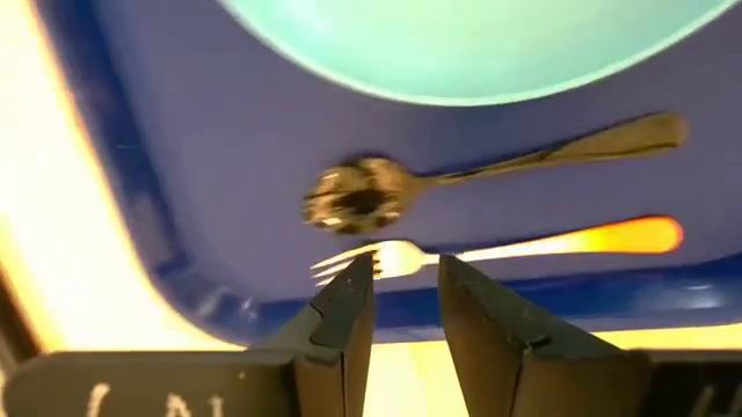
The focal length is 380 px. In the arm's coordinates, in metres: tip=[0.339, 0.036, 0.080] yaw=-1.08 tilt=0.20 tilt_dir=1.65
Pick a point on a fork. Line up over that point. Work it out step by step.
Fork: pixel (545, 242)
Where the gripper would land: (425, 208)
Gap right in the picture: about 0.058 m
Gap up in the picture: about -0.015 m
Picture right, in the arm's axes = (cos(yaw), sin(yaw)) = (cos(-1.08), sin(-1.08)) = (0.471, -0.882)
Picture up, in the arm's axes = (-sin(yaw), cos(yaw)) = (0.882, 0.471)
Move = gap right * picture right + gap up * picture up = 0.058 * (0.471, -0.882) + (-0.015) * (0.882, 0.471) = (0.014, -0.058) m
New position = tip + move = (0.339, 0.036) + (0.014, -0.058) = (0.353, -0.022) m
Distance to move = sqrt(0.014^2 + (-0.058)^2) = 0.060 m
Lined up to begin with (within 0.02 m)? 0.060 >= 0.02, so no
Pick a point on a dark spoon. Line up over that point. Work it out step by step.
Dark spoon: pixel (464, 177)
Where the gripper would land: (425, 208)
Gap right in the picture: about 0.017 m
Gap up in the picture: about 0.016 m
Picture right, in the arm's axes = (cos(yaw), sin(yaw)) = (cos(-1.08), sin(-1.08)) = (0.471, -0.882)
Picture up, in the arm's axes = (-sin(yaw), cos(yaw)) = (0.882, 0.471)
Move = gap right * picture right + gap up * picture up = 0.017 * (0.471, -0.882) + 0.016 * (0.882, 0.471) = (0.022, -0.007) m
New position = tip + move = (0.339, 0.036) + (0.022, -0.007) = (0.361, 0.029) m
Distance to move = sqrt(0.022^2 + (-0.007)^2) = 0.023 m
Lined up to begin with (within 0.02 m)? 0.023 >= 0.02, so no
